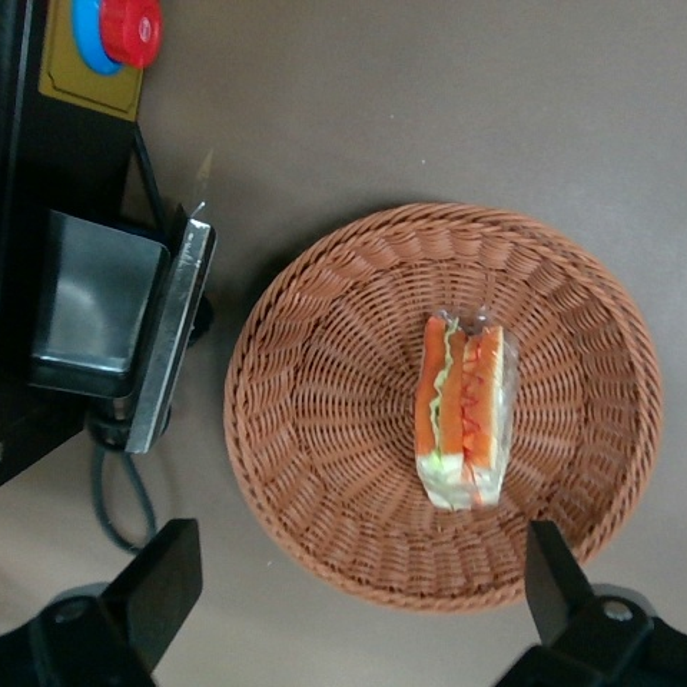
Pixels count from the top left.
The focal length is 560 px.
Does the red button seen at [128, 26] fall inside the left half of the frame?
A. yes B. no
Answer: A
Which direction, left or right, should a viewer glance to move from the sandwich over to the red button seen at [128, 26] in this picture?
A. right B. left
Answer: B
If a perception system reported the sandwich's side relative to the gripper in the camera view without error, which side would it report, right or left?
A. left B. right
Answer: B
